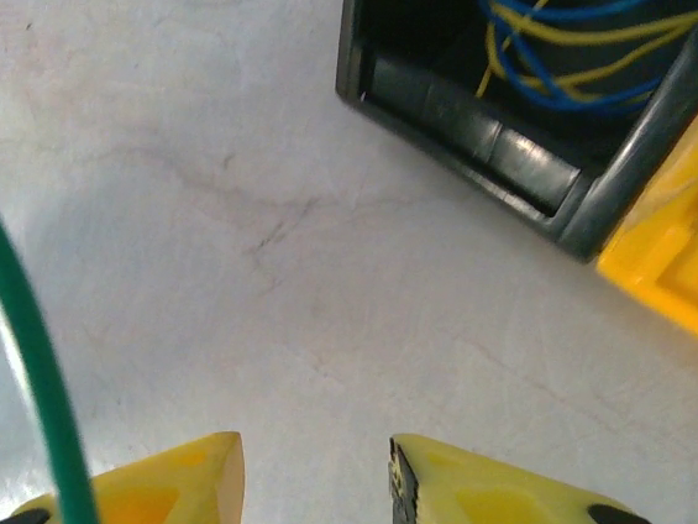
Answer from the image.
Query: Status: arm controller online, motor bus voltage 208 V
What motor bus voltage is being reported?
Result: 208 V
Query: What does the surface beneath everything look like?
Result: Pale grey, smooth and scuffed
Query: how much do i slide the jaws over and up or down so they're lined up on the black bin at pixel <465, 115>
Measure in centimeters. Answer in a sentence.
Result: You point straight at the black bin at pixel <465, 115> after moving 5.0 centimeters right and 4.9 centimeters up.
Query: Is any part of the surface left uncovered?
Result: Yes, most of it
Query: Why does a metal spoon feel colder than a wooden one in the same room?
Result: Metal conducts heat away from your hand faster than wood does.
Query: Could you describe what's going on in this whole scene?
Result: A black plastic container holding blue and yellow wires sits at the upper right of a pale, marked surface, next to part of a bright yellow-orange plastic object. Two yellow gripper fingers reach in from the bottom edge, and a green cable-like strand curves down the left side.
